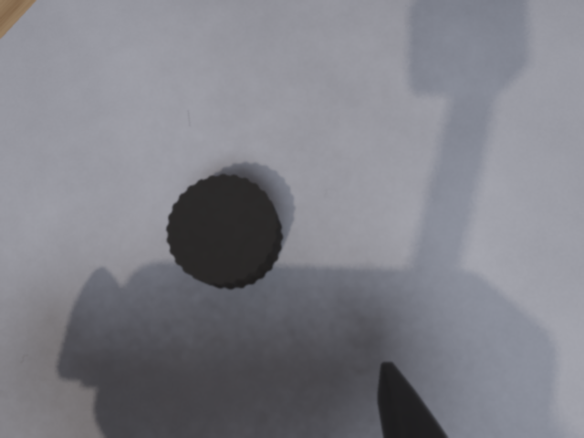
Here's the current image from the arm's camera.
gripper-frame offset to the cap at (224, 232)? In centimeters, please.
right: 0.7 cm, up: 1.5 cm, forward: 4.6 cm
Which way is the point at (482, 247) from the hand, and how far along each of the hand's axes? In centimeters, please.
right: 9.3 cm, up: 0.6 cm, forward: 5.2 cm
In the wrist image, what vertical offset does the point at (174, 67) have from the end effector's pointing axis? In centimeters, please.
up: 5.4 cm
Which way and how far, on each of its three axes, should the hand travel to reach the point at (203, 245)? In centimeters, please.
right: 0.1 cm, up: 1.2 cm, forward: 4.3 cm
